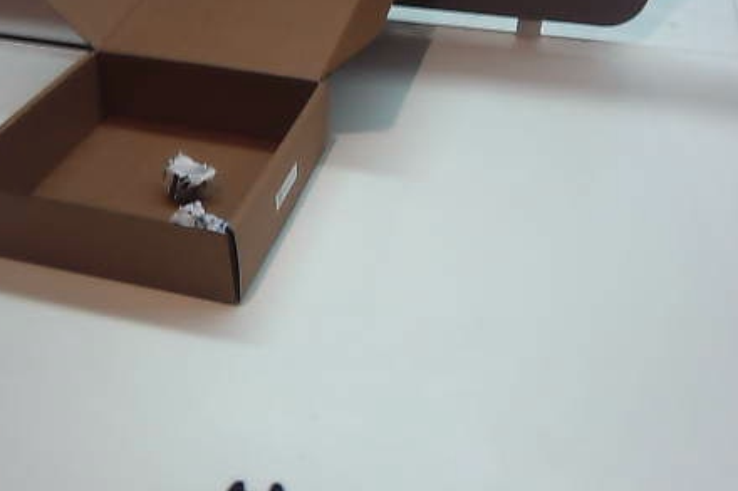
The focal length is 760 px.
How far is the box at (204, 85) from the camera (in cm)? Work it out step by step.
Physical span ≈ 26.0 cm
Opposite edges: (53, 3), (322, 149)
Apparent span = √((322 - 53)² + (149 - 3)²) = 306 px
Distance from the camera = focal length × physical span / apparent span = 760 × 26.0 / 306 = 64.6 cm
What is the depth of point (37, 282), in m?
0.509
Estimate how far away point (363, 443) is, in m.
0.409
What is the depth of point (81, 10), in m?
0.648
